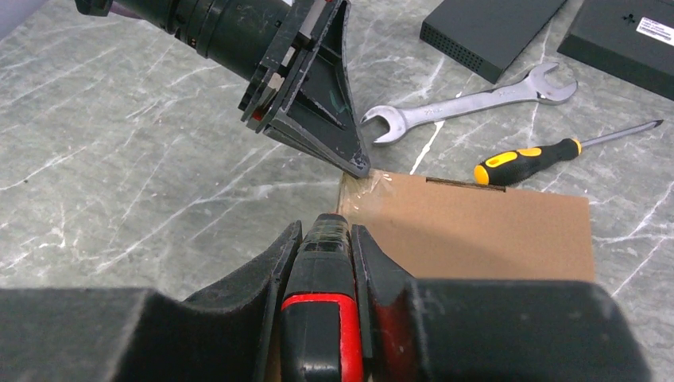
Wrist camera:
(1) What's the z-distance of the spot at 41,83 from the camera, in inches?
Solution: 15.3 inches
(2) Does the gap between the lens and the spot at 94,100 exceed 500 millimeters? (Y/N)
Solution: N
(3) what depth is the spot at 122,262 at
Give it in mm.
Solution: 313 millimeters
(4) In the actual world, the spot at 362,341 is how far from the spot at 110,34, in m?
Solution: 0.488 meters
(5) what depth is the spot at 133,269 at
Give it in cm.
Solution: 31.0 centimeters
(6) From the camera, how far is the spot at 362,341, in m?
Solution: 0.080 meters
